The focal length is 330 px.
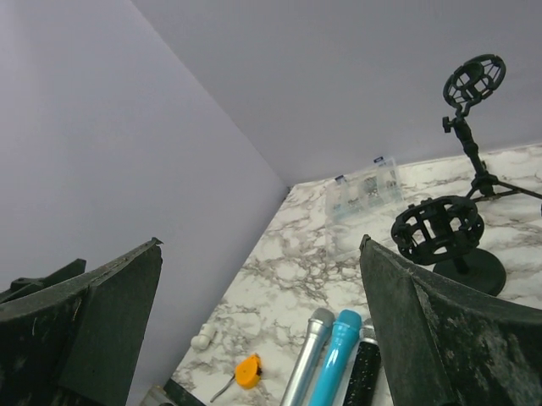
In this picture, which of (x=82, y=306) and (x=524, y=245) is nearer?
(x=82, y=306)

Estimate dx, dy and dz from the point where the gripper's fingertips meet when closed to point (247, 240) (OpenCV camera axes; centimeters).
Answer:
(-7.7, 9.7, 93.7)

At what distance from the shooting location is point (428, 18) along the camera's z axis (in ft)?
1.993

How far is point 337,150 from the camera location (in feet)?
3.193

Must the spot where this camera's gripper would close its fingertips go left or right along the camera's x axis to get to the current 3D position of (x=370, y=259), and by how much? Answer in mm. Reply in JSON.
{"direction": "right", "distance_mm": 45}

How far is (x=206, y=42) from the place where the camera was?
3.007ft

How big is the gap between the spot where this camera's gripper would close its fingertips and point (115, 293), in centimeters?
6.2

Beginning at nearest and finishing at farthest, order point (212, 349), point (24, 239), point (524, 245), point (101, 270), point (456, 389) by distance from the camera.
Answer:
point (456, 389), point (101, 270), point (524, 245), point (24, 239), point (212, 349)

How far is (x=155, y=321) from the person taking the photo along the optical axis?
86.6cm

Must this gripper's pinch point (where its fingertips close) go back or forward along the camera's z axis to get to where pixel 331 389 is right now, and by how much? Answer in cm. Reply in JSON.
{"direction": "forward", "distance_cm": 38.8}

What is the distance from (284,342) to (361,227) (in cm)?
32.4

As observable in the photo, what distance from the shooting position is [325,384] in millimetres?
539

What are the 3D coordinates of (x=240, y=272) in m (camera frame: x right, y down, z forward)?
(-0.099, 0.203, 0.993)

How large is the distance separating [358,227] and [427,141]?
0.264 metres

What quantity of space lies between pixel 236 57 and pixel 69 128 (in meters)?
0.460

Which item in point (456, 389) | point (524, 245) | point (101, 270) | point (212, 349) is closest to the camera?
point (456, 389)

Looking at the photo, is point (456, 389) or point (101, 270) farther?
point (101, 270)

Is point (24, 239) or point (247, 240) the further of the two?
point (247, 240)

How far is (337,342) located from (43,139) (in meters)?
0.759

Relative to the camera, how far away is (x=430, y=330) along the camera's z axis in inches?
3.31

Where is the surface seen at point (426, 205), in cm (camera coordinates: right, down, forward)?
(20.1, 0.0, 43.4)

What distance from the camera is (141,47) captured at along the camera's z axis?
91.9 centimetres

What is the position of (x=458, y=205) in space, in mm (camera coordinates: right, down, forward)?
(218, 0, 389)

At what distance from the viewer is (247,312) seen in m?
0.838

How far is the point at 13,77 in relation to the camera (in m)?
0.720

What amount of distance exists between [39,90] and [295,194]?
750mm

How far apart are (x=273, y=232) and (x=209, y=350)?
15.24 inches
